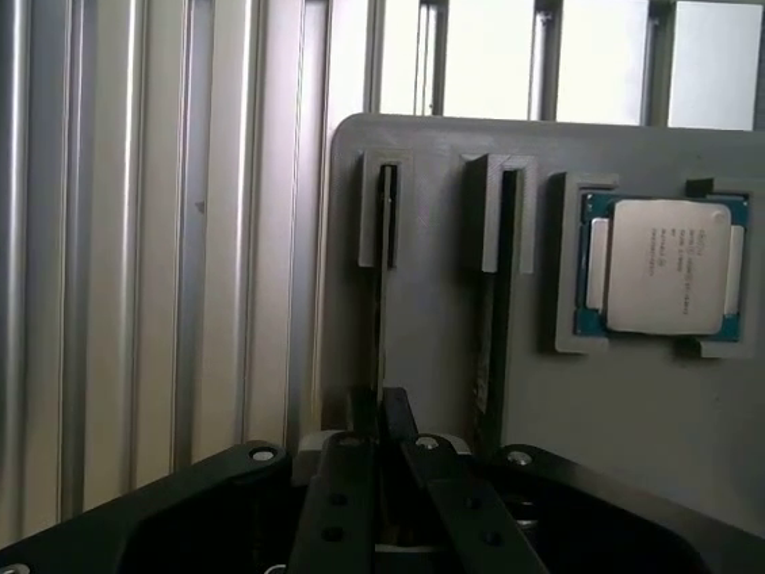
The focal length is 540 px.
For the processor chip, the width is 3.8 cm.
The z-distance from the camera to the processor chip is 16.5 cm.
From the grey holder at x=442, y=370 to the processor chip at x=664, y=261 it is 7.8 cm.
